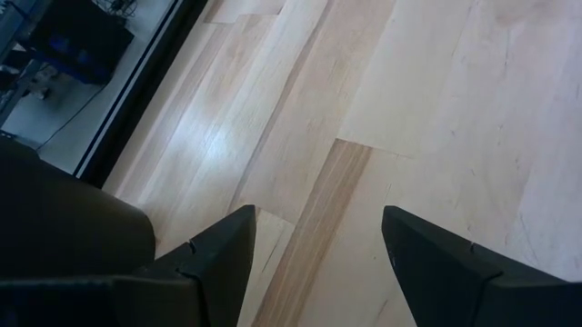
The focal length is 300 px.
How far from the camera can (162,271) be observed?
0.197 ft

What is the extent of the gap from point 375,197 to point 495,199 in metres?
0.05

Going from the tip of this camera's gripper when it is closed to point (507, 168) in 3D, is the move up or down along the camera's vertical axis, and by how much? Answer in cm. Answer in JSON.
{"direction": "up", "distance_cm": 1.8}

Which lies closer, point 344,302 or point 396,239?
point 396,239

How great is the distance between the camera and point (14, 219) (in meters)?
0.13

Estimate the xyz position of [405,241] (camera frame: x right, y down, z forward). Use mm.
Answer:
(34, 23, 89)

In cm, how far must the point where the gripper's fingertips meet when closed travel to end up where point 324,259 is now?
4.4

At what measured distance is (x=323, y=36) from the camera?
0.20 metres

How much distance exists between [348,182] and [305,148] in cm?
3.5

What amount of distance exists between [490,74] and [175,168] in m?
0.20

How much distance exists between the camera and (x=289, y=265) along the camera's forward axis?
0.15 meters

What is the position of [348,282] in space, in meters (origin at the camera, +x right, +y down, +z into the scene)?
(0.025, 0.054, 0.135)

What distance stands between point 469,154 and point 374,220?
2.04 inches

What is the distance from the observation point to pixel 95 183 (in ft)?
0.82

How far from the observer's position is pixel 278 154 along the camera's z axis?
17.8 cm

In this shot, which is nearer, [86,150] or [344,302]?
[344,302]

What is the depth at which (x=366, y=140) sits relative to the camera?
0.16 meters

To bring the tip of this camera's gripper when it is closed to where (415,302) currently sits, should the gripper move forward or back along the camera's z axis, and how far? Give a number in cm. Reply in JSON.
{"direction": "back", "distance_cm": 2.5}

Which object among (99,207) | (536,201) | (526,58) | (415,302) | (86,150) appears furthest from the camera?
(86,150)

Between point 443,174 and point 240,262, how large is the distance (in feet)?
0.33

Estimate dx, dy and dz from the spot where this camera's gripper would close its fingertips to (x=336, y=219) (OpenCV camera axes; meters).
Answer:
(0.012, 0.008, 0.039)

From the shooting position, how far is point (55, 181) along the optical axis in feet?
0.52

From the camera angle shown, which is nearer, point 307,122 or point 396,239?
point 396,239

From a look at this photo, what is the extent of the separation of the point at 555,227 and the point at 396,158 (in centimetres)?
6.6

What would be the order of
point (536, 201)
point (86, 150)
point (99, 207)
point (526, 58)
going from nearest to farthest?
point (536, 201)
point (526, 58)
point (99, 207)
point (86, 150)

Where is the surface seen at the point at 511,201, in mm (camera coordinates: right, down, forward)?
(88, 14, 118)

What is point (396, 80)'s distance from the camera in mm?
160
